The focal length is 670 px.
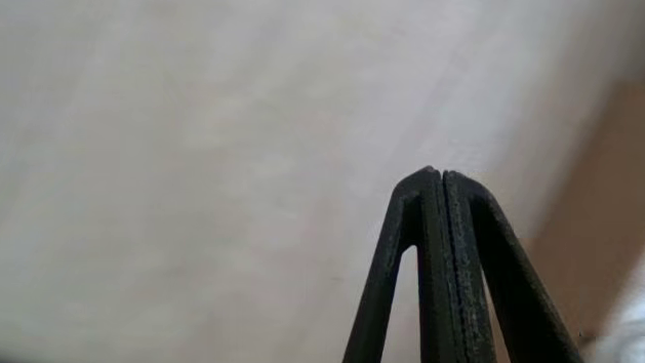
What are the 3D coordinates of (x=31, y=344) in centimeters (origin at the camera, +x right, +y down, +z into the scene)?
(-19.0, 10.7, 44.5)

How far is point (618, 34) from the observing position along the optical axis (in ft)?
1.429

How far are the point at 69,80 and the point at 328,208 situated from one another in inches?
6.91

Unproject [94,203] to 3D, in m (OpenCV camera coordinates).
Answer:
(-0.142, 0.015, 0.430)

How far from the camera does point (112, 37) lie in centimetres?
41.1

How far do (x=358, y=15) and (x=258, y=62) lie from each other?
0.068 metres

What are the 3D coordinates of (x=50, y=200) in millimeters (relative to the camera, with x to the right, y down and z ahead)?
(-168, 13, 428)

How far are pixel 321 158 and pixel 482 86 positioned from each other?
0.116 m

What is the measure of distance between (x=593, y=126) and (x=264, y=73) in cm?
22.3

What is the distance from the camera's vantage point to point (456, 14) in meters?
0.424

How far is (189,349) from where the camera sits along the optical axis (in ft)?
1.494

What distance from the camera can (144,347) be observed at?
0.452 m

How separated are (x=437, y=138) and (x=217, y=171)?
14.4 centimetres

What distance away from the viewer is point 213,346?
45.6 centimetres

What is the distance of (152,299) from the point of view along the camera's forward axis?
1.464 ft

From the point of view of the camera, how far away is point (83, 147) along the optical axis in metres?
0.423

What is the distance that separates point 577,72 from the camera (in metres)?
0.438

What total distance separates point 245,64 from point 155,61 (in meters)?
0.053
